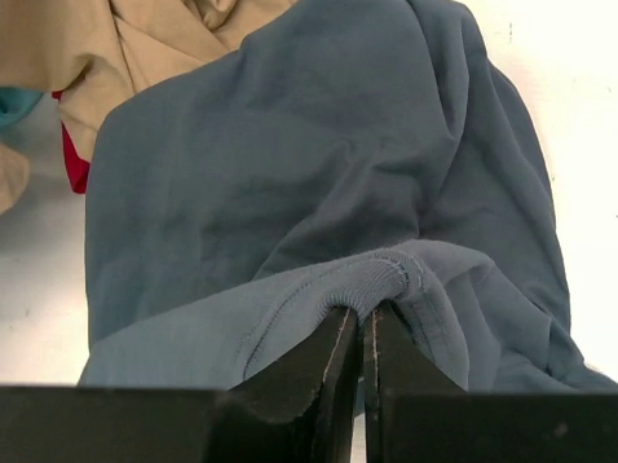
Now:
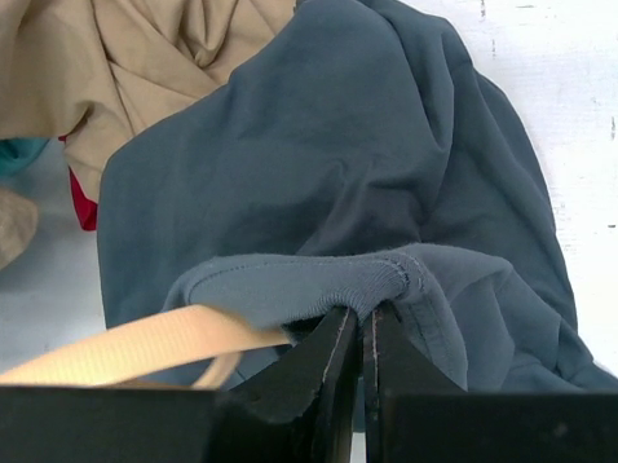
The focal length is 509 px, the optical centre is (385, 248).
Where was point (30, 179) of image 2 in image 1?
[19, 135]
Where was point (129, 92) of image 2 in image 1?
[133, 48]
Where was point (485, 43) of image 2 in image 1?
[502, 25]
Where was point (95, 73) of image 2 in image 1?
[97, 25]
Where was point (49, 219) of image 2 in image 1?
[37, 179]
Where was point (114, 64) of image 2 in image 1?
[118, 17]
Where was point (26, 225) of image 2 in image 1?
[17, 179]
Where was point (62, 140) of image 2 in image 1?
[56, 97]
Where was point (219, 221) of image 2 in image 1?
[220, 188]
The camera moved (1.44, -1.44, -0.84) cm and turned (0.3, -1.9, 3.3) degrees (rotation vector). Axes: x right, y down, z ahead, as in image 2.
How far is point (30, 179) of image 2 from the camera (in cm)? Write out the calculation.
Same point in image 1: (19, 135)
Lens distortion: too large to triangulate
Depth ≈ 44.8 cm
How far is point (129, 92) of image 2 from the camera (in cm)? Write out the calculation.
Same point in image 1: (133, 48)
Lens distortion: small
With the camera's turn undone = (133, 48) rotated by (-0.3, 1.9, -3.3) degrees = (143, 68)
Disparity in y = 68 - 92 = -24 px
Pixels from centre = 68 - 248 = -180 px
Depth = (focal length * move down - pixels from centre * move ahead) / disparity = (509 * (-1.44) - (-180) * (-0.84)) / (-24) = (-732.96 - 151.2) / (-24) = -884.16 / (-24) = 36.8 cm
